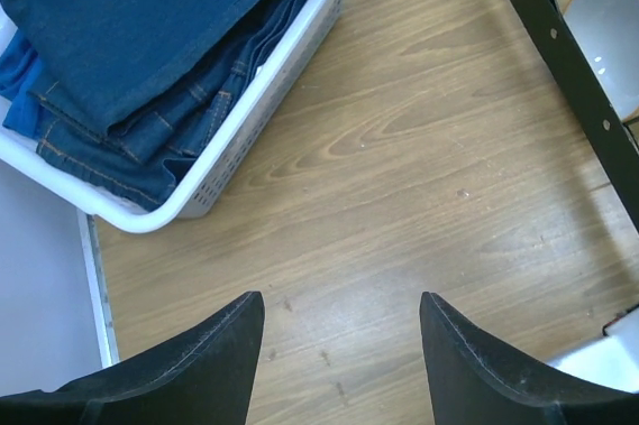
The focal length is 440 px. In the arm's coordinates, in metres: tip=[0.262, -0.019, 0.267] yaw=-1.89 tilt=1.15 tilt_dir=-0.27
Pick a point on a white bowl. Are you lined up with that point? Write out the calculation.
White bowl: at (627, 19)
Going straight down, the gripper lands at: (387, 344)
Gap right in the picture ≈ 0.198 m
Gap up in the picture ≈ 0.238 m
Picture right, in the arm's axes = (cos(yaw), sin(yaw)) = (cos(-1.89), sin(-1.89)) = (-0.314, -0.949)
Picture up, in the arm's axes = (-sin(yaw), cos(yaw)) = (0.949, -0.314)
Move = gap right × picture right + gap up × picture up = 0.198 × (-0.314, -0.949) + 0.238 × (0.949, -0.314) = (0.164, -0.263) m
Goal = tip + move = (0.262, -0.019) + (0.164, -0.263) = (0.426, -0.282) m
Distance to move = √(0.164² + (-0.263)²) = 0.310 m
Lined up (within 0.02 m)? 0.310 ≥ 0.02, so no
